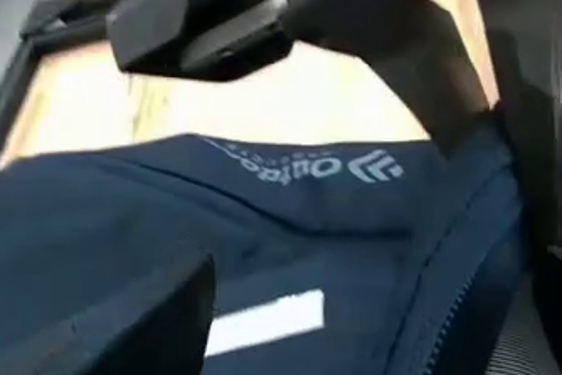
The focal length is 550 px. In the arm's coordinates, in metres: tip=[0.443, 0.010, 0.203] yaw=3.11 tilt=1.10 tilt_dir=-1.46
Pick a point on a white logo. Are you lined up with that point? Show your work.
White logo: pixel (374, 169)
Spot straight below the gripper: below the picture
Offset right in the picture ≈ -0.018 m
Offset up in the picture ≈ 0.135 m
Picture right, in the arm's axes = (cos(yaw), sin(yaw)) = (cos(3.11), sin(3.11)) = (-1.000, 0.032)
Picture up, in the arm's axes = (-sin(yaw), cos(yaw)) = (-0.032, -1.000)
Move = offset right × picture right + offset up × picture up = -0.018 × (-1.000, 0.032) + 0.135 × (-0.032, -1.000) = (0.014, -0.136) m
New position = tip + move = (0.443, 0.010) + (0.014, -0.136) = (0.457, -0.126) m
Length of the move = √(0.014² + (-0.136)²) = 0.137 m
Lined up (within 0.02 m)? 0.137 ≥ 0.02, so no
